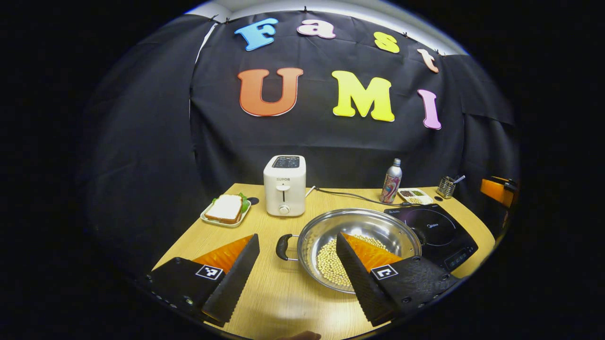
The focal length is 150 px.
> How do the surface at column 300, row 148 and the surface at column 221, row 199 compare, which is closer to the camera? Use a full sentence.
Of the surface at column 300, row 148 and the surface at column 221, row 199, nearest the camera position is the surface at column 221, row 199.
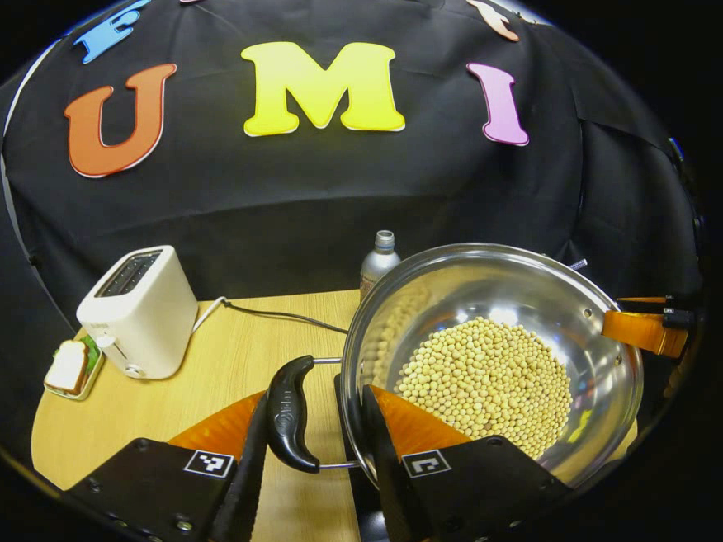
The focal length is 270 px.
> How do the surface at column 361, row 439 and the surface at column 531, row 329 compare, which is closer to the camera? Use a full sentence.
Of the surface at column 361, row 439 and the surface at column 531, row 329, nearest the camera position is the surface at column 361, row 439.
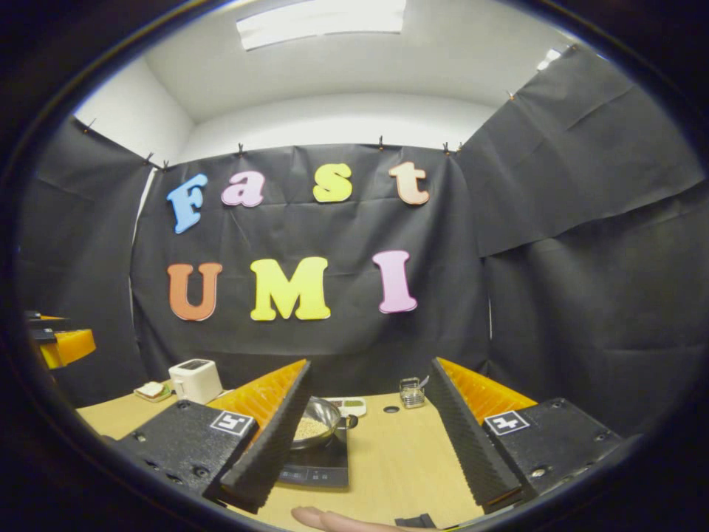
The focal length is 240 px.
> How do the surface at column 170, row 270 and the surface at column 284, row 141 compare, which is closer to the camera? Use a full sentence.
Of the surface at column 170, row 270 and the surface at column 284, row 141, nearest the camera position is the surface at column 170, row 270.
